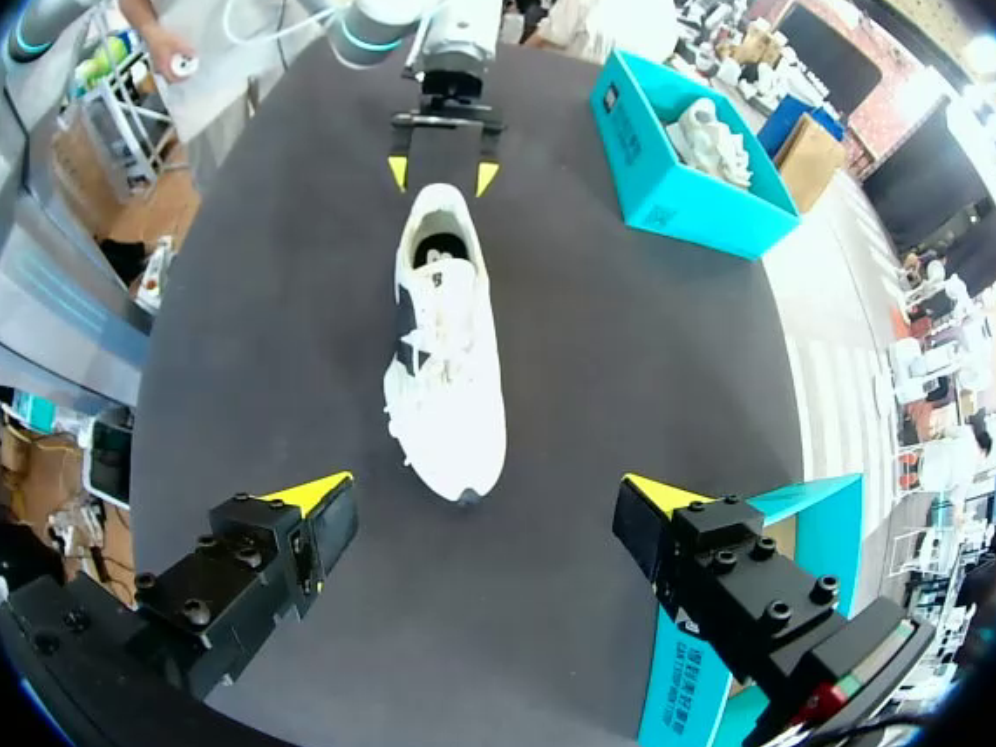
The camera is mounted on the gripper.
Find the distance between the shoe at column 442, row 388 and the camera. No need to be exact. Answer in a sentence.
The z-distance from the camera to the shoe at column 442, row 388 is 30 cm.
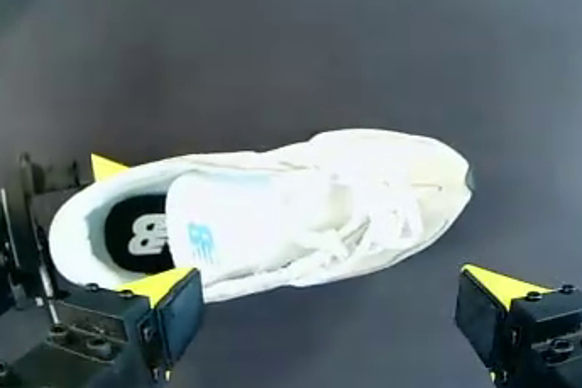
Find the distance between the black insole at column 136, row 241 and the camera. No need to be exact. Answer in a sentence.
The z-distance from the camera to the black insole at column 136, row 241 is 22 cm.
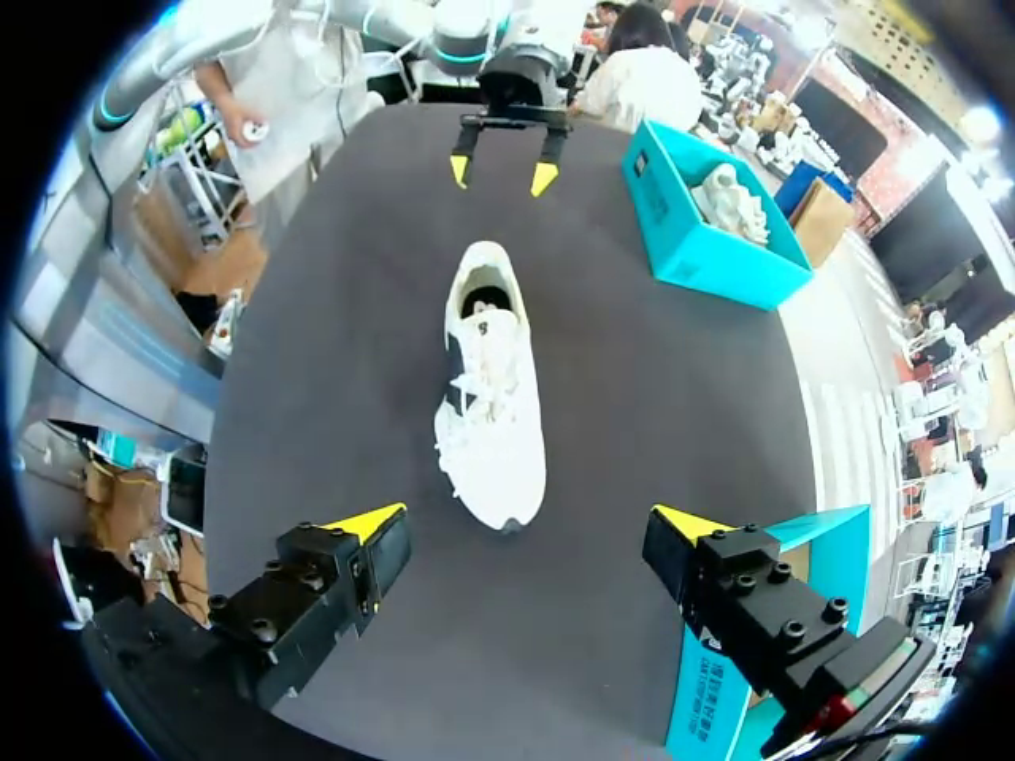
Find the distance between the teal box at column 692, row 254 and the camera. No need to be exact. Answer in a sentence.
The z-distance from the camera to the teal box at column 692, row 254 is 43 cm.
